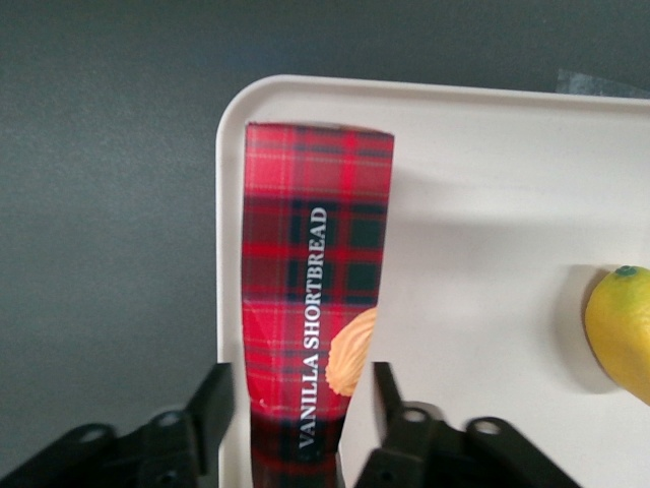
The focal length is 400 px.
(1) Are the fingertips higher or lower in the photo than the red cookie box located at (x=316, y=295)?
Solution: lower
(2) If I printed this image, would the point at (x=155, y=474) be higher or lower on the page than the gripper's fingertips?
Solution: lower
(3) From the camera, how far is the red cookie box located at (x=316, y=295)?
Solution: 11.1cm
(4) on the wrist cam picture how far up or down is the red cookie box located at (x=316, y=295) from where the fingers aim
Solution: up 4.8cm
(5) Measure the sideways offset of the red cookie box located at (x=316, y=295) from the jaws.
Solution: right 0.9cm
